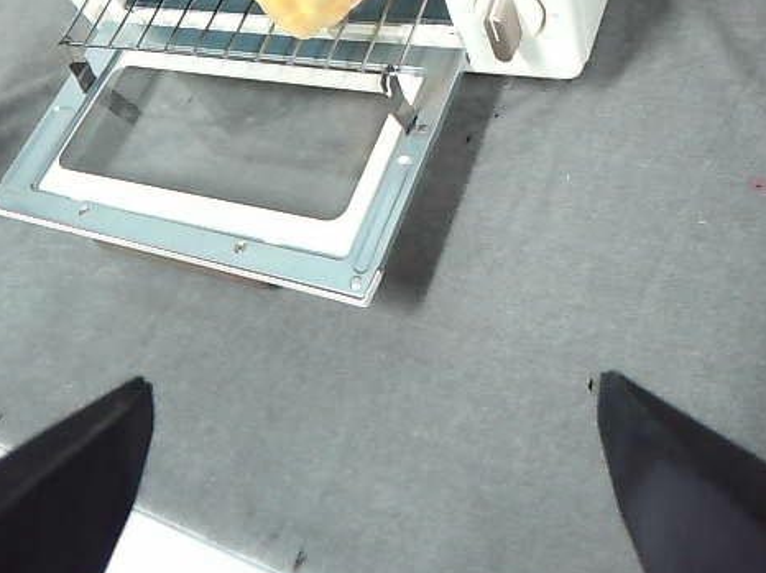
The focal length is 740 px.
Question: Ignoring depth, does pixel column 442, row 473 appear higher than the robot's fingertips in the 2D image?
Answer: No

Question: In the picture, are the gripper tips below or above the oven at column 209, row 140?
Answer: Below

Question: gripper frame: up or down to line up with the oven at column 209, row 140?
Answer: Down

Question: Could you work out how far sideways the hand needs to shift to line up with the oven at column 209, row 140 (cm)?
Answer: Left 11.6 cm

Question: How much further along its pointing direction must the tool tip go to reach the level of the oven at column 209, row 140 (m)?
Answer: Around 0.402 m

